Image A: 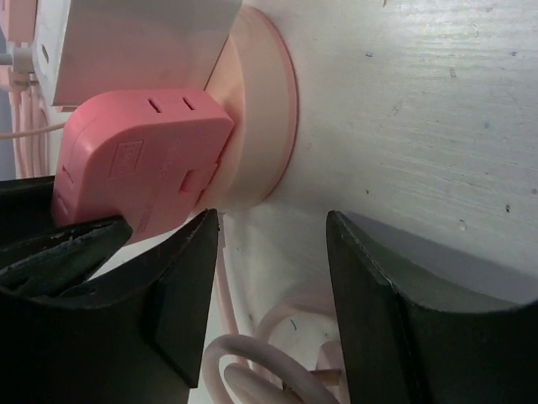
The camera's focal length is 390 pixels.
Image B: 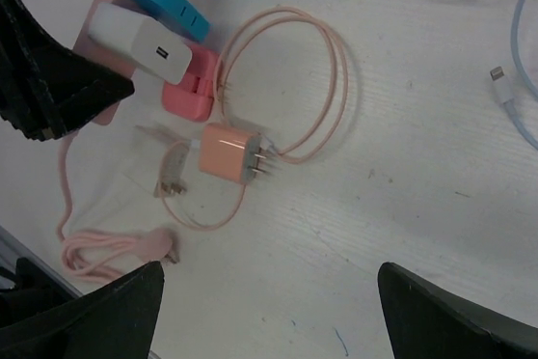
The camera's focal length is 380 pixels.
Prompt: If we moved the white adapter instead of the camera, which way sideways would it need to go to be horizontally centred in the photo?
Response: Right.

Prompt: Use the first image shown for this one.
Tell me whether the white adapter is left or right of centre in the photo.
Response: Left.

